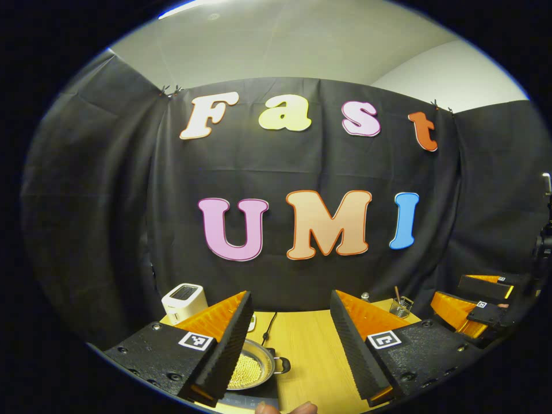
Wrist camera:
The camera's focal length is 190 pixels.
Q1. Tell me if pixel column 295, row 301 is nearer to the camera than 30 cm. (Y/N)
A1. N

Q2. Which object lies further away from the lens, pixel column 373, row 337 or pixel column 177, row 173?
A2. pixel column 177, row 173

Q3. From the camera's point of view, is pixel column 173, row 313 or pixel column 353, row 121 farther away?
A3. pixel column 353, row 121

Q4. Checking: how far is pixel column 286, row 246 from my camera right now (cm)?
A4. 69.3 cm

